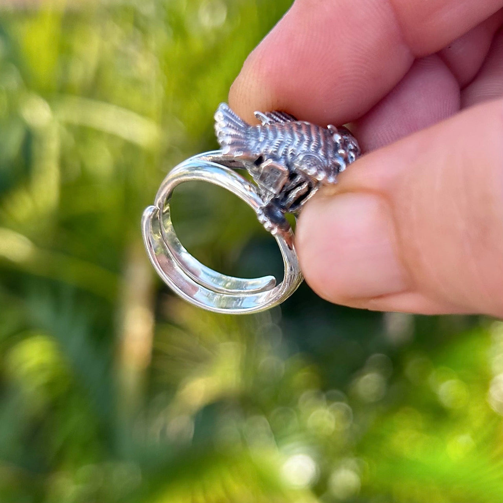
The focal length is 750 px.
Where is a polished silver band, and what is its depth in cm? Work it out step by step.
Pixel: (195, 271)
Edges: (169, 173), (256, 312)
Size in the image = sqrt((256 - 169)**2 + (312 - 173)**2) = 164 px
True size ~ 2.3 cm
Depth = focal length * true size / size in the image = 750 * 2.3 / 164 = 10.5 cm
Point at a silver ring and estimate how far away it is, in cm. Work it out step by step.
Pixel: (270, 197)
Edges: (179, 294), (309, 122)
Size in the image = sqrt((309 - 179)**2 + (294 - 122)**2) = 216 px
True size ~ 2.7 cm
Depth = focal length * true size / size in the image = 750 * 2.7 / 216 = 9.4 cm
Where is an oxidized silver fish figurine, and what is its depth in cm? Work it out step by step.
Pixel: (285, 158)
Edges: (215, 132), (336, 175)
Size in the image = sqrt((336 - 215)**2 + (175 - 132)**2) = 128 px
True size ~ 1.6 cm
Depth = focal length * true size / size in the image = 750 * 1.6 / 128 = 9.4 cm
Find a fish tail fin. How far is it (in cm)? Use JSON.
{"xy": [230, 131], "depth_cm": 9.2}
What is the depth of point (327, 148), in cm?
9.4
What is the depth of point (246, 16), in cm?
13.4
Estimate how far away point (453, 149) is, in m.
0.077
